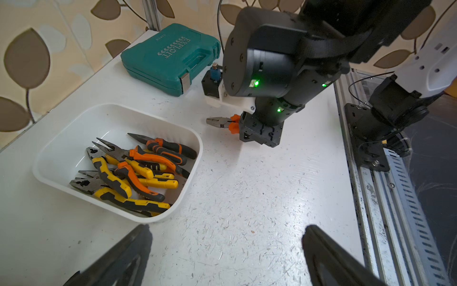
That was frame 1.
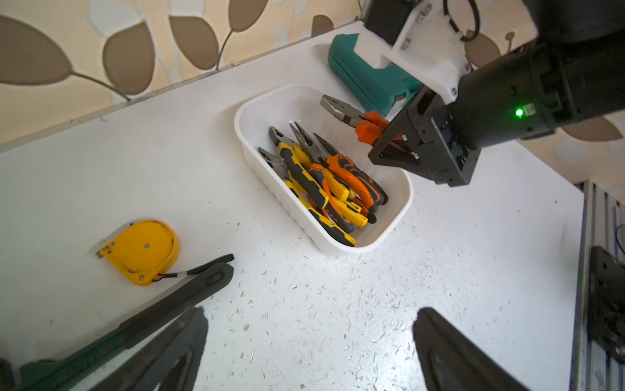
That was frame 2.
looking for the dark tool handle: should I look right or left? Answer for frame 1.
left
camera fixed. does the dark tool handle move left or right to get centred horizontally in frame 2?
right
